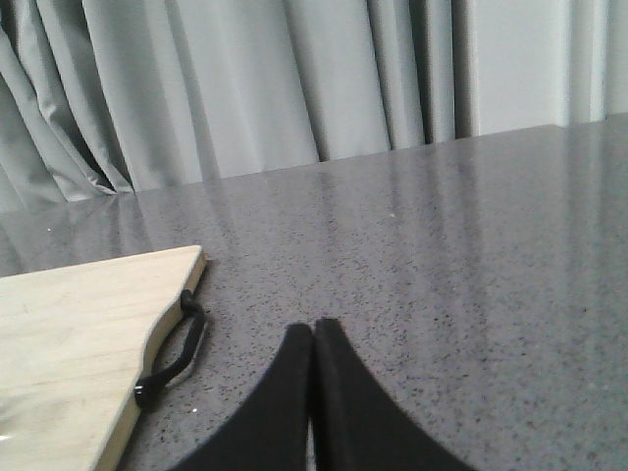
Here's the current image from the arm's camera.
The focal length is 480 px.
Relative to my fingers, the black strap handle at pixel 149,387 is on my left.
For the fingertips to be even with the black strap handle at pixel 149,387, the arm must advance 11.6cm.
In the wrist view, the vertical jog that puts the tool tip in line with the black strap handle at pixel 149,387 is 10.2cm down.
